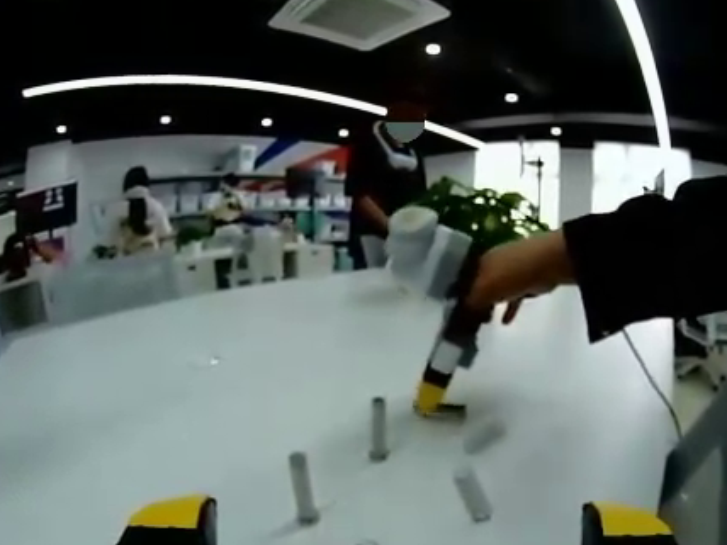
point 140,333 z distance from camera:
696 mm
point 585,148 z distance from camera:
3926 mm
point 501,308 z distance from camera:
827 mm
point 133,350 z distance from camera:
575 mm
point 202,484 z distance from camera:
241 mm
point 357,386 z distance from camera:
436 mm
